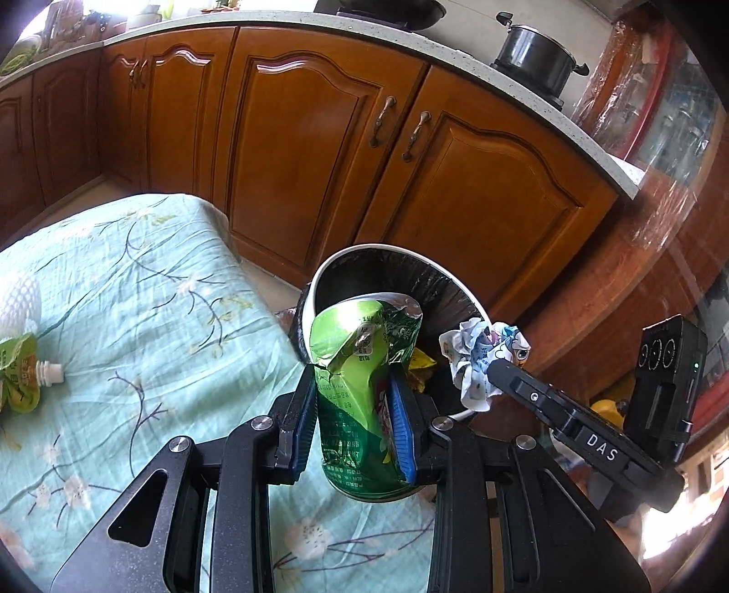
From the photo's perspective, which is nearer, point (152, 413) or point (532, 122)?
point (152, 413)

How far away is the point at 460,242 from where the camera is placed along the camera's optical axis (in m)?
0.55

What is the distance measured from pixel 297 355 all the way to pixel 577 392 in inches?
21.38

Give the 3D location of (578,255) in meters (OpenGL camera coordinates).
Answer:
(0.534, 0.103, -0.493)

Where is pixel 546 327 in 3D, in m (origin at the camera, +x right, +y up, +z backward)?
(0.476, -0.067, -0.565)

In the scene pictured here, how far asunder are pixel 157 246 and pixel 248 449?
262 millimetres

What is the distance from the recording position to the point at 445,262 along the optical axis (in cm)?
59.3

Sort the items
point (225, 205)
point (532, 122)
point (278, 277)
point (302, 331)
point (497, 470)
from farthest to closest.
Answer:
point (278, 277)
point (225, 205)
point (532, 122)
point (302, 331)
point (497, 470)

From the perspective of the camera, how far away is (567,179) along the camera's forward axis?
14.59 inches

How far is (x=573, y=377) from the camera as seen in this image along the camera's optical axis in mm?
423

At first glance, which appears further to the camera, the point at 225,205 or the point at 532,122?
the point at 225,205

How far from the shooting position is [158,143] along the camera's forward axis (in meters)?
0.66

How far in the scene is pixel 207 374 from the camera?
180 millimetres

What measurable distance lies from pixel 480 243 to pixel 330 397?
0.54m

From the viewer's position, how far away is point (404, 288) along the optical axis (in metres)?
0.33

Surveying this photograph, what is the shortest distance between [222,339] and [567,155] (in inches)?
23.20

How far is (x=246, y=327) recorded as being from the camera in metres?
0.21
